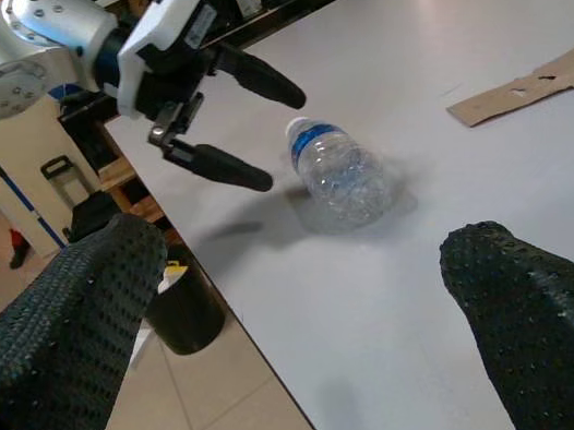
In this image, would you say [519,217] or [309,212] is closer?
[519,217]

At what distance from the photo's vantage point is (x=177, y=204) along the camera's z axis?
17.83 inches

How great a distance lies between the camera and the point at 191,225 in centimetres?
40.4

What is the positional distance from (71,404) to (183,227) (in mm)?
347

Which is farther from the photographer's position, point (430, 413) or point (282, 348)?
point (282, 348)

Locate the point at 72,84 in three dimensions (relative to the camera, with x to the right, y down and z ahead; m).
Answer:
(-0.166, -0.101, 0.328)

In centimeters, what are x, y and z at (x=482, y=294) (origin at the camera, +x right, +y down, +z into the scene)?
(3.8, 1.5, 8.7)

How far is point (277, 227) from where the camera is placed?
0.341 m

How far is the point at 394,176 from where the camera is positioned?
13.03 inches

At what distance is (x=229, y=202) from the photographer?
411 mm

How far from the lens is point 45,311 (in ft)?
0.209

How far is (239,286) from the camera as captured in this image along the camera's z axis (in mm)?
299

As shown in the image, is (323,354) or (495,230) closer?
(495,230)

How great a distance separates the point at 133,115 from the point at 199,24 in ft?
0.284

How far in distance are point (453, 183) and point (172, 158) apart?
0.638ft

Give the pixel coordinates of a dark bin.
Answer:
(182,306)

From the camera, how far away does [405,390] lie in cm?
19.3
